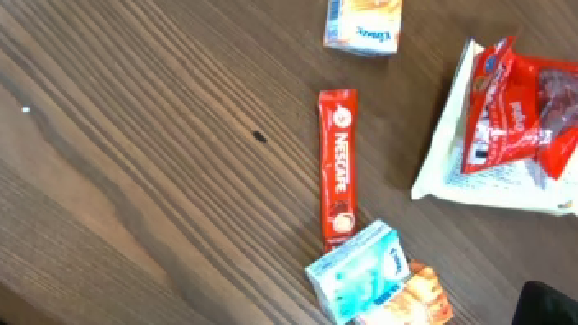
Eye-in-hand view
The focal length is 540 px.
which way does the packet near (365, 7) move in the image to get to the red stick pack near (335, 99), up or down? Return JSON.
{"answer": "down"}
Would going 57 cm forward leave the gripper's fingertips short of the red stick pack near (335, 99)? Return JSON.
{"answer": false}
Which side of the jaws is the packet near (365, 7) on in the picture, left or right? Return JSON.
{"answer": "right"}
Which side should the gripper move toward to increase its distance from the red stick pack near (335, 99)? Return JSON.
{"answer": "left"}
